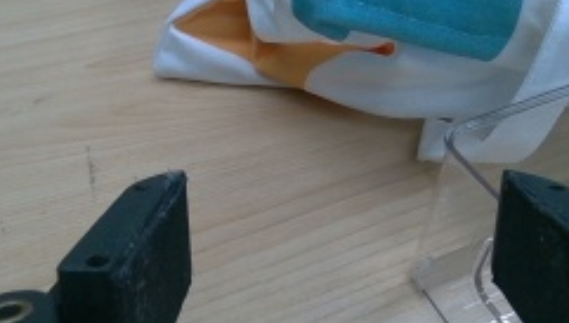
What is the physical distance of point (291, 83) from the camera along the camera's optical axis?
287 millimetres

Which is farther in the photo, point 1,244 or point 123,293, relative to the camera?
point 1,244

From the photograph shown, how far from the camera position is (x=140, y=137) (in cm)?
28.6

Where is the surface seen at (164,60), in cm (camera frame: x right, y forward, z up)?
(-7.3, 31.5, 6.2)

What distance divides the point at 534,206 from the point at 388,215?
0.527 ft

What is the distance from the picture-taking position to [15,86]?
1.055 ft

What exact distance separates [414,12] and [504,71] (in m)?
0.048

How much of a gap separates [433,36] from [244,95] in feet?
0.456

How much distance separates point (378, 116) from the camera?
30.0 centimetres

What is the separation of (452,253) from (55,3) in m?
0.349

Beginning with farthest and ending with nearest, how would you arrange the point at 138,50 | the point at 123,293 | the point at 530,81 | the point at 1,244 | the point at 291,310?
the point at 138,50, the point at 1,244, the point at 291,310, the point at 530,81, the point at 123,293

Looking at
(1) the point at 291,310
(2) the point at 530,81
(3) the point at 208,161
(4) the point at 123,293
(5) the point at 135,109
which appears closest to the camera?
(4) the point at 123,293

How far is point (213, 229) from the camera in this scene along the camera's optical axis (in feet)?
0.794

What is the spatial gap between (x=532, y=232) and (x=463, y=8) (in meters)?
0.129

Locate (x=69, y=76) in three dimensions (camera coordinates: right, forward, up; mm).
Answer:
(-136, 328, 54)

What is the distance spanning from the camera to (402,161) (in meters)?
0.274

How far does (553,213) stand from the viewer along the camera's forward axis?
3.31 inches

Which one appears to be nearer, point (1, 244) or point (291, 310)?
point (291, 310)

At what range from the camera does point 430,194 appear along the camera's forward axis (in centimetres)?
25.7

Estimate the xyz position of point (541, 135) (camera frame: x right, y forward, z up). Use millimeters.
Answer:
(102, 202, 10)

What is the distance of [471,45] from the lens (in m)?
0.202

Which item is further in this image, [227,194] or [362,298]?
[227,194]

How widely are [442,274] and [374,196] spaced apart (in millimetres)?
59
